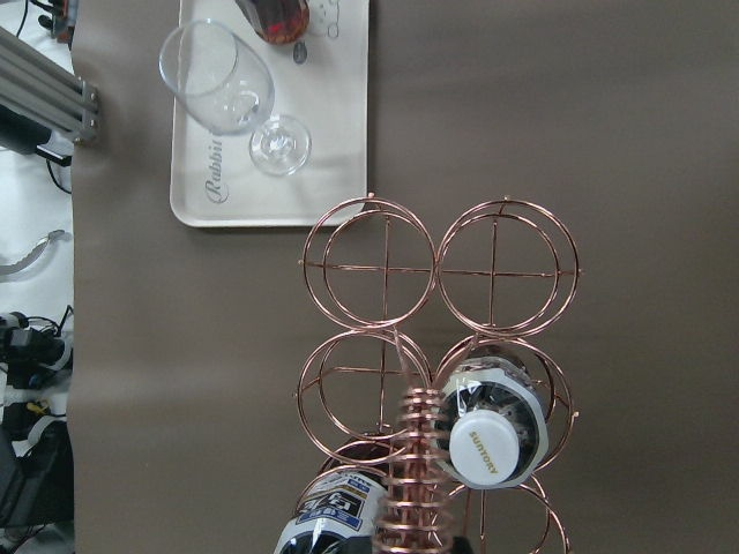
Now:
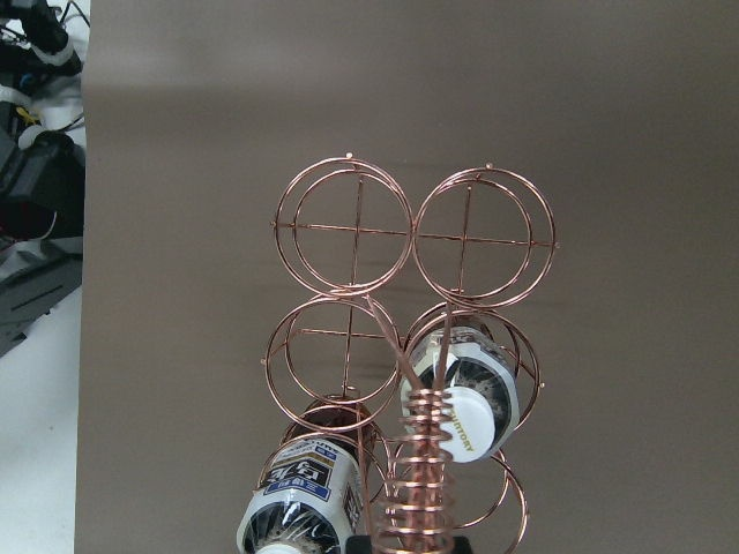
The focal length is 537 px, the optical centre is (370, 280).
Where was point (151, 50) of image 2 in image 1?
[117, 370]
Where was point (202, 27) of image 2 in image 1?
[159, 347]
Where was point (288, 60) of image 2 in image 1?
[233, 375]
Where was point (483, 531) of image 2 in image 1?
out of view
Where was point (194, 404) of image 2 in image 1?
out of view
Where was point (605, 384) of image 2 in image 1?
out of view
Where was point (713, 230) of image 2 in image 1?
[656, 532]
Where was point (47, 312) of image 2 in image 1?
out of view
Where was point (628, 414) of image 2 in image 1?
out of view
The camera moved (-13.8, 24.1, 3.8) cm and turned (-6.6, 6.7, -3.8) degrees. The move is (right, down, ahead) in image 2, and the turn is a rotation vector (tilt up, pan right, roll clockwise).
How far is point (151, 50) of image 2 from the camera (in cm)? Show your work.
Same point in image 1: (117, 370)
Lens distortion: small
With the camera's turn undone = (117, 370) rotated by (6.6, -6.7, 3.8) degrees = (35, 291)
Parallax in y = 291 − 50 = 241 px
Pixels from centre = 291 − 280 = 11 px
Depth = (focal length × move down − pixels from centre × move ahead) / parallax = (537 × 24.1 − 11 × 3.8) / 241 = (12941.7 − 41.8) / 241 = 12899.9 / 241 = 53.5 cm
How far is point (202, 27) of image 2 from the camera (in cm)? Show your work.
Same point in image 1: (159, 347)
Lens distortion: small
With the camera's turn undone = (159, 347) rotated by (6.6, -6.7, 3.8) degrees = (82, 270)
Parallax in y = 270 − 27 = 243 px
Pixels from centre = 270 − 280 = -10 px
Depth = (focal length × move down − pixels from centre × move ahead) / parallax = (537 × 24.1 − (-10) × 3.8) / 243 = (12941.7 − (-38)) / 243 = 12979.7 / 243 = 53.4 cm
